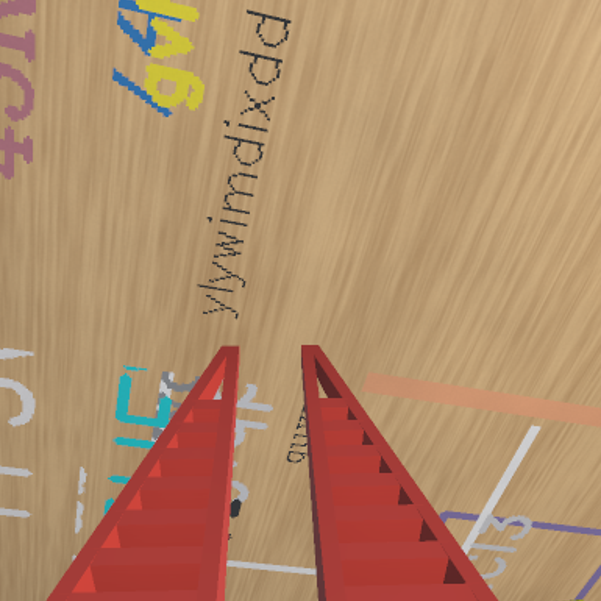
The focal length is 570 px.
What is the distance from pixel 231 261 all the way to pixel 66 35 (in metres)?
0.067

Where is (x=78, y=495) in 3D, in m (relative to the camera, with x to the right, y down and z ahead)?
(-0.077, 0.067, 0.200)

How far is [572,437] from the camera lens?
199 millimetres

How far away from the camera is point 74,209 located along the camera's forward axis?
14.3cm

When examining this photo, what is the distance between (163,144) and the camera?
0.444 feet

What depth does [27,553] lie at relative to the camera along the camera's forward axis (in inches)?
8.46

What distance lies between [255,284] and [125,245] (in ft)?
0.120

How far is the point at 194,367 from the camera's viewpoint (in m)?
0.173

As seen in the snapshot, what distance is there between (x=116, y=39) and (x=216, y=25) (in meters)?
0.023

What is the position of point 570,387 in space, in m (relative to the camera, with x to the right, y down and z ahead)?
(0.087, 0.027, 0.187)

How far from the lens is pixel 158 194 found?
0.467ft

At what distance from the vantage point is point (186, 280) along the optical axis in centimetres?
15.6

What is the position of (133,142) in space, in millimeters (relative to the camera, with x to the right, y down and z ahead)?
(-41, -39, 135)

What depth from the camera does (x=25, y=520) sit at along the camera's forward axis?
0.674 ft

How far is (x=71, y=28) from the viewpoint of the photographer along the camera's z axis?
120 millimetres
